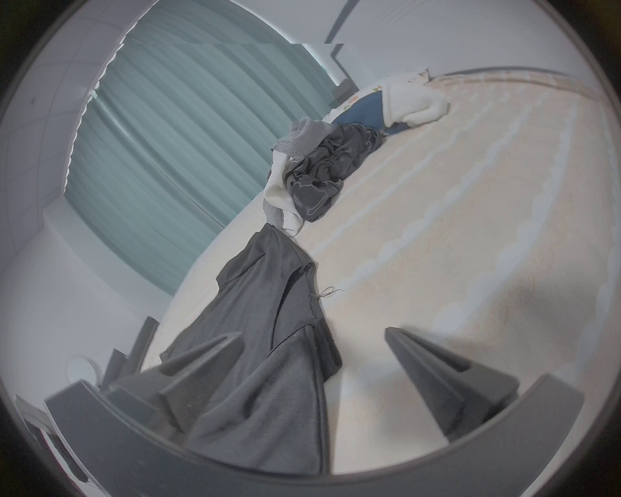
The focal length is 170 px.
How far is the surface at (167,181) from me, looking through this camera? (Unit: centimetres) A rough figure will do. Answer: About 124 centimetres
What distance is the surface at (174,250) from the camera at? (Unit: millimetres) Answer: About 1631 millimetres
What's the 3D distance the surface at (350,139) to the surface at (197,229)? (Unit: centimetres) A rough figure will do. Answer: About 178 centimetres
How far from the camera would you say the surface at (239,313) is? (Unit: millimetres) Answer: About 232 millimetres
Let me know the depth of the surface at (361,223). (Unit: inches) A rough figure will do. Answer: About 8 inches
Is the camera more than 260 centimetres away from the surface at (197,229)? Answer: No
